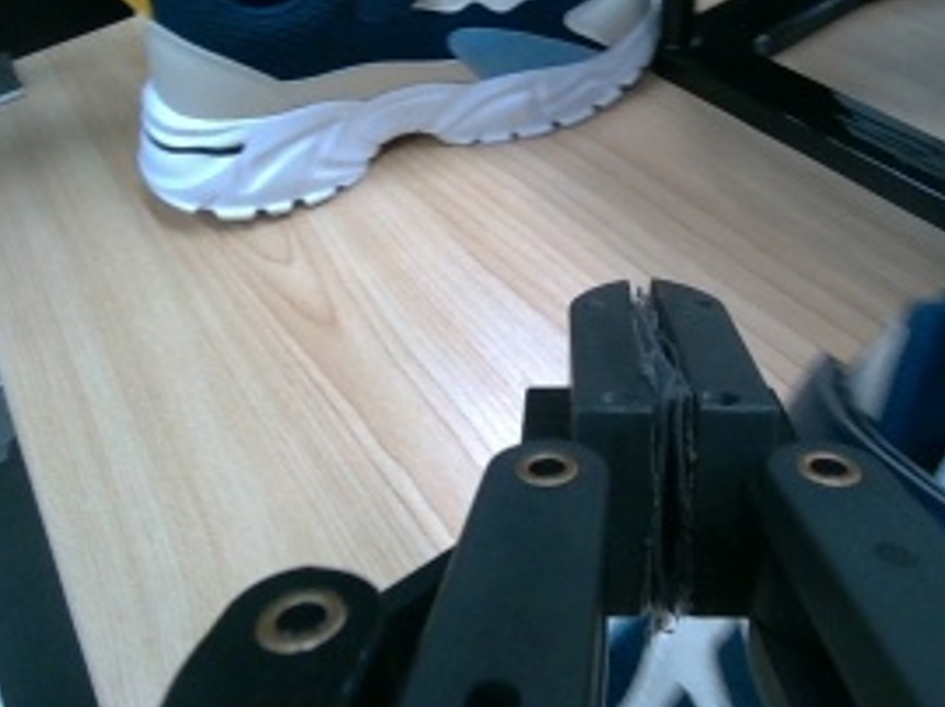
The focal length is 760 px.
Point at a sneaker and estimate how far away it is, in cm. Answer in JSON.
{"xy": [348, 29], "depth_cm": 26.9}
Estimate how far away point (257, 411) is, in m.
0.238
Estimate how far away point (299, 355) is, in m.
0.252
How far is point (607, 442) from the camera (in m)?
0.078
